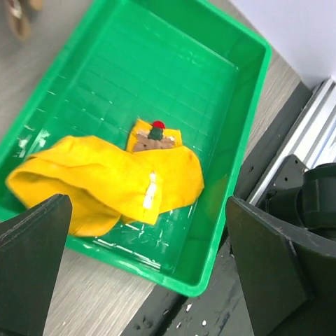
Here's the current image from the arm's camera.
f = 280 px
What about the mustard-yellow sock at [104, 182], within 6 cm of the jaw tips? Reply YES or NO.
NO
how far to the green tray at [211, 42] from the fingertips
367 mm, roughly.
